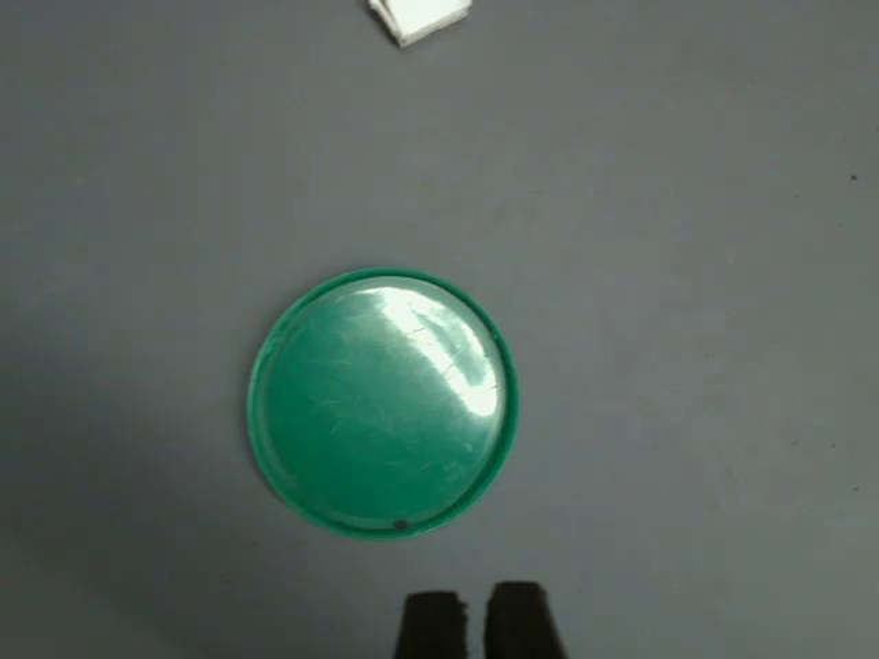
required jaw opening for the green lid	8.9 centimetres
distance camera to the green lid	27.6 centimetres
